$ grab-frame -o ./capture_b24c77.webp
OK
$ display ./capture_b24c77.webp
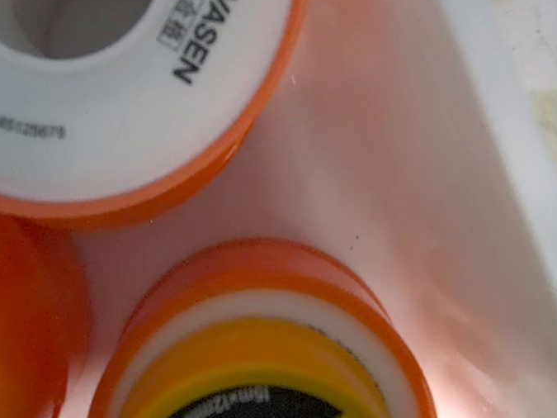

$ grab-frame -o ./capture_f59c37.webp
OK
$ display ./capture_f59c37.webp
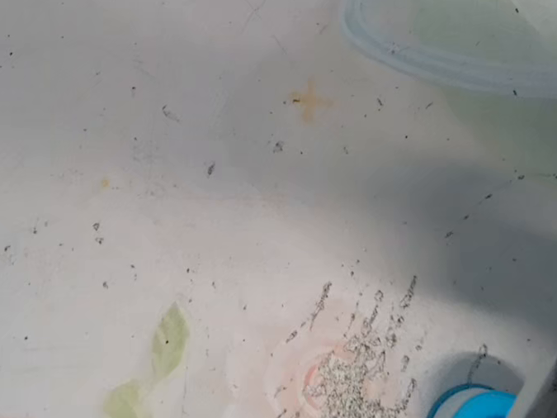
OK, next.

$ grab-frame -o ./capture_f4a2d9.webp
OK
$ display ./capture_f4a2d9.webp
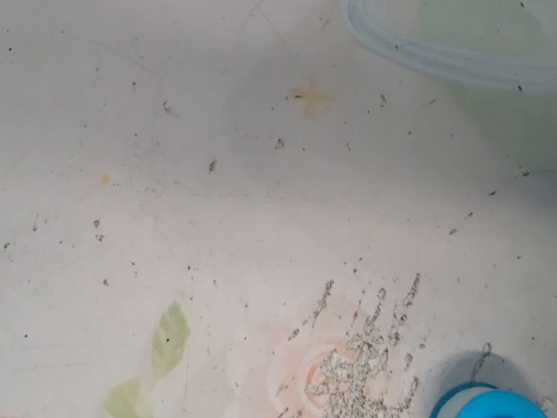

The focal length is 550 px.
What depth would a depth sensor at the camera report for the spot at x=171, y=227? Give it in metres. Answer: About 0.273 m.
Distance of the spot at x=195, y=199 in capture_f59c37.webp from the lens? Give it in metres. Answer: About 0.279 m.
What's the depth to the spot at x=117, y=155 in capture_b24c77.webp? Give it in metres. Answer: About 0.075 m.
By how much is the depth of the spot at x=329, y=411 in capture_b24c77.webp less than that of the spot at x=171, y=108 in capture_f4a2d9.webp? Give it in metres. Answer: 0.196 m.
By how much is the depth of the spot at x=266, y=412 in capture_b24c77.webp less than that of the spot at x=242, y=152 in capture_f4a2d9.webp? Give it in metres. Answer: 0.198 m.
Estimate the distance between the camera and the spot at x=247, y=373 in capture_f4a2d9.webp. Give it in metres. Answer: About 0.269 m.
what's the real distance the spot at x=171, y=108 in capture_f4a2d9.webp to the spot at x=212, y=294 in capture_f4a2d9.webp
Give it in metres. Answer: About 0.089 m.
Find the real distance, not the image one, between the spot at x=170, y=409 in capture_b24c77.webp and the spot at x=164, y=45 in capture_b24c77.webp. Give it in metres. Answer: About 0.048 m.
